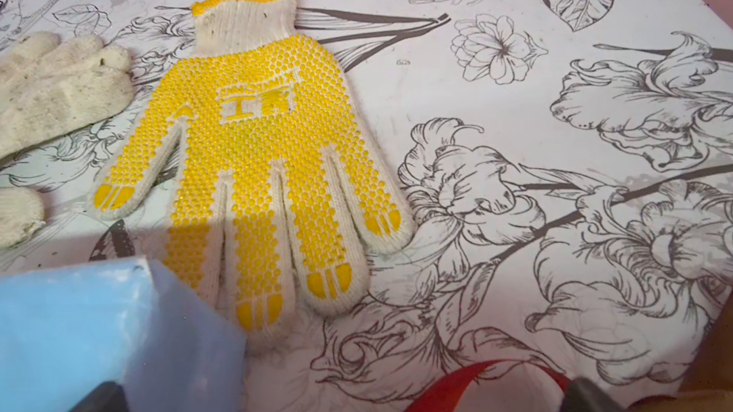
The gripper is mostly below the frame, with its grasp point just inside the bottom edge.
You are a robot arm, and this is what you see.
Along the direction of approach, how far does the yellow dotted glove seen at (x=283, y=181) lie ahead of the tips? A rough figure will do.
13 centimeters.
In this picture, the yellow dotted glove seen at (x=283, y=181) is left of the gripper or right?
Left.
